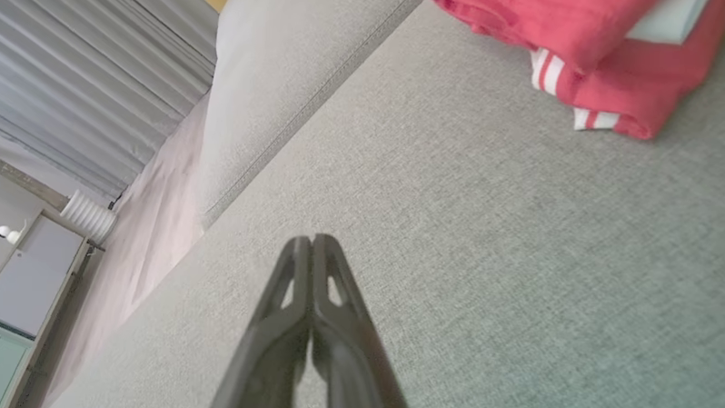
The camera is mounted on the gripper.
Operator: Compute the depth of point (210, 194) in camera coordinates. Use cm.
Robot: 64.7 cm
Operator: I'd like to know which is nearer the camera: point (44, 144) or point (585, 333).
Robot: point (585, 333)
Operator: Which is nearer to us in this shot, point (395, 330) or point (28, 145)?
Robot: point (395, 330)
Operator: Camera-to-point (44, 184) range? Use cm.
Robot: 304.7 cm
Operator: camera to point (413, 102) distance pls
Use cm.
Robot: 28.4 cm
